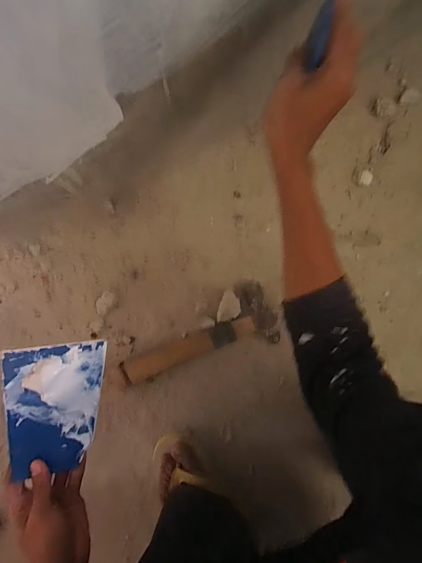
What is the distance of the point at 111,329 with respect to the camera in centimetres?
54.4

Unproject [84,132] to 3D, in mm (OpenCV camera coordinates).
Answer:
(-144, -170, 351)

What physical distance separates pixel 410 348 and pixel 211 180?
0.483 m

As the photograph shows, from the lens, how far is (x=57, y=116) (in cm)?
31.1

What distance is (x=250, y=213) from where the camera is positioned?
56.4cm

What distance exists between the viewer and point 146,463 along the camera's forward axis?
21.20 inches

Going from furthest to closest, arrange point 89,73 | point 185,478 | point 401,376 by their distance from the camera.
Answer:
point 401,376 > point 185,478 > point 89,73

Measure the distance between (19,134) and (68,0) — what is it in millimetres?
142

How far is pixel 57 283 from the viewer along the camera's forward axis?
0.542 metres

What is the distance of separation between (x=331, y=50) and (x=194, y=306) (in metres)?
0.400

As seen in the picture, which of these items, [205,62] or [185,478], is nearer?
[205,62]

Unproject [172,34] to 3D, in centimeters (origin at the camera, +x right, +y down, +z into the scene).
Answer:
(-3.5, -22.9, 28.6)

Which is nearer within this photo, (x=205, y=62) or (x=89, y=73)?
(x=89, y=73)

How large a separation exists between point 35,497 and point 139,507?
26.1cm

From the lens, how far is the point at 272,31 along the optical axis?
13.84 inches

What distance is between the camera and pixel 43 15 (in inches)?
8.43

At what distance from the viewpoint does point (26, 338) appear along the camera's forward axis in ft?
1.760

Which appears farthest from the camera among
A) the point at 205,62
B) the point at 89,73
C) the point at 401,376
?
the point at 401,376

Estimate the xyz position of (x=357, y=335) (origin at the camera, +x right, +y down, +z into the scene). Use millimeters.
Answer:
(151, 55, 317)

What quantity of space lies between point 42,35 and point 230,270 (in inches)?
15.88

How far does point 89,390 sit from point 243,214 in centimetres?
38.2

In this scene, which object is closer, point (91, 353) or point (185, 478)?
point (91, 353)

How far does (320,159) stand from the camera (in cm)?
58.3
